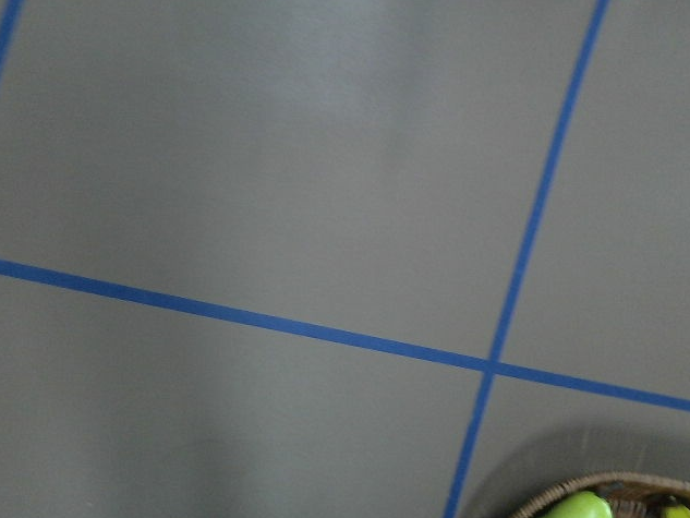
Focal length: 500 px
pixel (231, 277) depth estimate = 359 millimeters.
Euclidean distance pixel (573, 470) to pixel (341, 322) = 235 millimeters.
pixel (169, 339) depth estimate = 355 millimeters.
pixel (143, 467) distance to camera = 358 millimeters.
